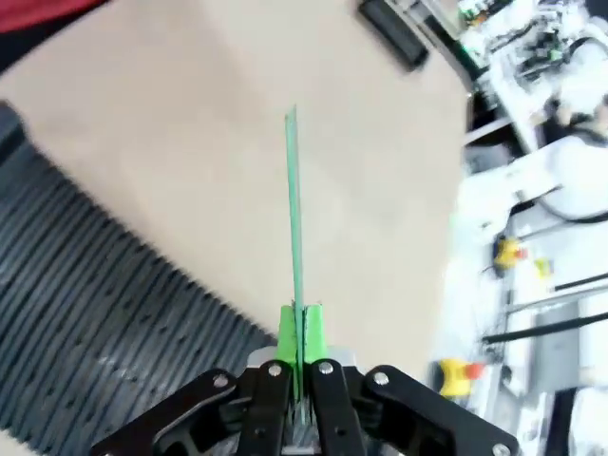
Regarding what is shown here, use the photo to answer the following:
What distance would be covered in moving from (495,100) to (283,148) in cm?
194.5

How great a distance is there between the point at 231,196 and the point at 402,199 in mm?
271

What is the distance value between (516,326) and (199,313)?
101.9 centimetres

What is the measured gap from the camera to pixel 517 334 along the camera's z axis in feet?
2.18

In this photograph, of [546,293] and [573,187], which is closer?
[573,187]

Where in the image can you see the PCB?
(293,210)

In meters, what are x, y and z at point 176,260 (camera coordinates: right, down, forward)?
(-0.104, 0.023, 0.269)

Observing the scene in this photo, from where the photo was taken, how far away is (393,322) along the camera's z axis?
411 mm

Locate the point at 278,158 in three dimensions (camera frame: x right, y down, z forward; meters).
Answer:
(-0.027, -0.081, 0.363)

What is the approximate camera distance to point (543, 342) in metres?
0.92

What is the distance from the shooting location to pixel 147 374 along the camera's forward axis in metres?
0.21

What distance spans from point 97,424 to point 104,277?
0.10m

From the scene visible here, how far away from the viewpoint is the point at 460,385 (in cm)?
61.8

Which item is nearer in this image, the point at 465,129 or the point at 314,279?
the point at 314,279

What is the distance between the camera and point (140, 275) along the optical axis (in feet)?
0.75

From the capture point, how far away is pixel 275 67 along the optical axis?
398 mm

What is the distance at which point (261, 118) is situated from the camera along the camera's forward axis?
1.193 feet

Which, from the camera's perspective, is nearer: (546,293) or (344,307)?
(344,307)
